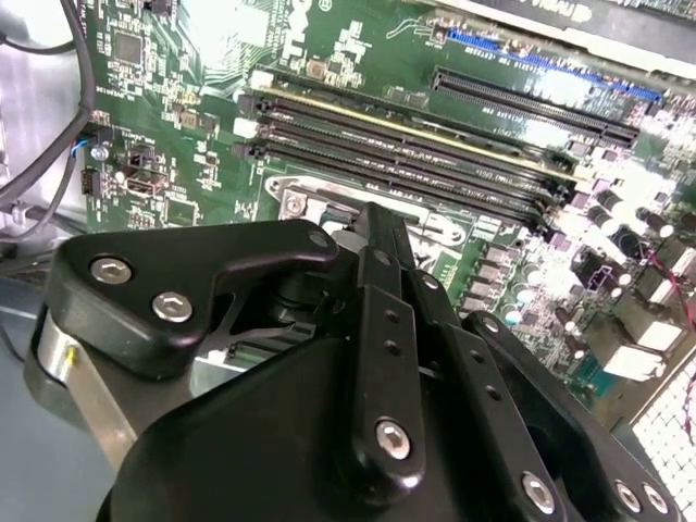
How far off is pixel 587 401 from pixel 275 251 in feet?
0.787

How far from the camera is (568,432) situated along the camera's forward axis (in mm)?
95

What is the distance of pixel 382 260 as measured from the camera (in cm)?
12.3

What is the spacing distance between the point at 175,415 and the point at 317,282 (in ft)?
0.178

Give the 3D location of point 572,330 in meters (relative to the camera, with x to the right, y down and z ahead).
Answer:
(0.128, 0.041, 0.243)

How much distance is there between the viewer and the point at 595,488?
0.269 feet

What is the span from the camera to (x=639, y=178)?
0.653ft

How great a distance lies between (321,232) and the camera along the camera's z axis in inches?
4.73

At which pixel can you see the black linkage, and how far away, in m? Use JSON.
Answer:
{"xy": [381, 360], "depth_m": 0.080}

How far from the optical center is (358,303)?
9.6 centimetres

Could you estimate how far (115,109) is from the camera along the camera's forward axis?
20.3 cm

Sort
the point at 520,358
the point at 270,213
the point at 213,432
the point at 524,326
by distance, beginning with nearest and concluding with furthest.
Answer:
the point at 213,432 < the point at 520,358 < the point at 270,213 < the point at 524,326

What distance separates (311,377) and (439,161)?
0.480ft

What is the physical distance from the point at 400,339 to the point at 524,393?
0.133 feet

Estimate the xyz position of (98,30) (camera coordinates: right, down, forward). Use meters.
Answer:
(-0.109, -0.099, 0.186)

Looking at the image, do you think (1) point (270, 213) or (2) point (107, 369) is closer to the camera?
(2) point (107, 369)

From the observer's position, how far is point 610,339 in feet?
0.719

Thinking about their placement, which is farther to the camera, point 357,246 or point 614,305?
point 614,305
